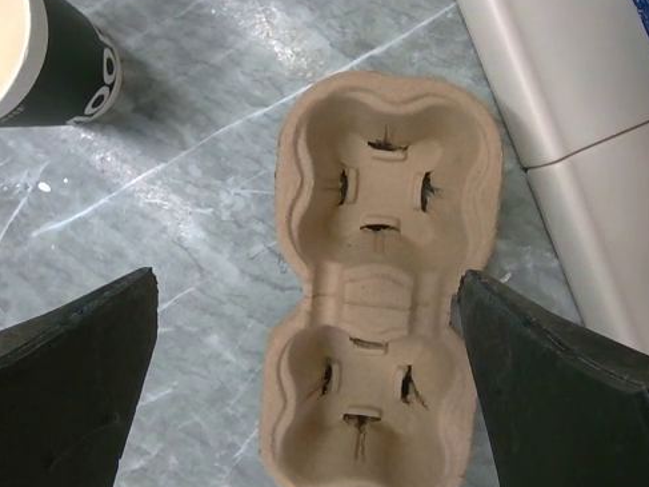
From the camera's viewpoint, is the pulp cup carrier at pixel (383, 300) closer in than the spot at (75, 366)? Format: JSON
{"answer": false}
